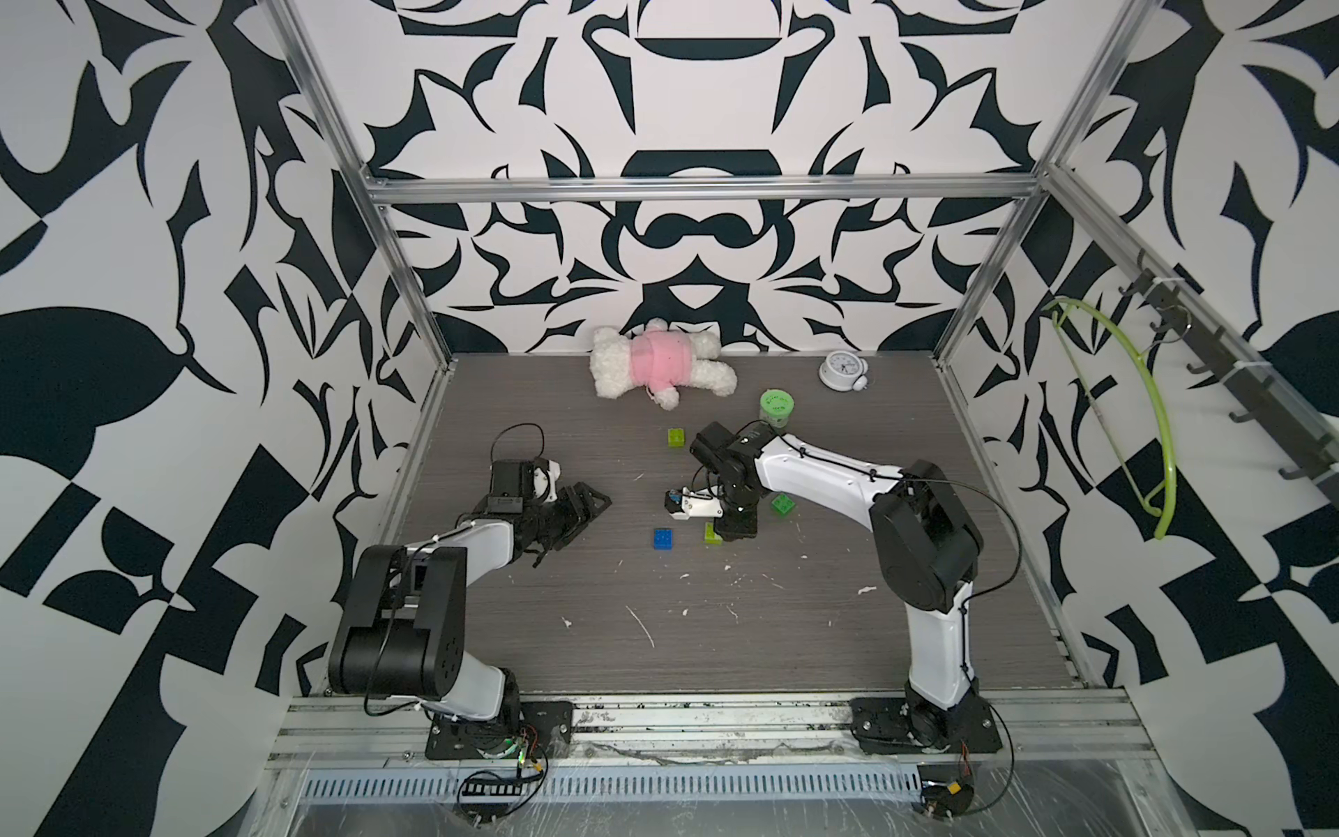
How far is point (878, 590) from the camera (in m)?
0.887
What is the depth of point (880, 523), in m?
0.516
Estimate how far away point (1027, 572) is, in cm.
93.1
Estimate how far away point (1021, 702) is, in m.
0.792
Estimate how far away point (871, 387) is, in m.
1.156
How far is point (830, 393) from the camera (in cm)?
115.8
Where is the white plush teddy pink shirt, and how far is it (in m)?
(662, 361), 1.096 m
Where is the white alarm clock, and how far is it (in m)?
(840, 370), 1.159 m
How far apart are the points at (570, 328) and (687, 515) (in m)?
0.569
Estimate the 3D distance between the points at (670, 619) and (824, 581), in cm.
27.1
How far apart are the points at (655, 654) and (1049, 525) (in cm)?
72.9
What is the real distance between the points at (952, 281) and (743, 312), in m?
0.449
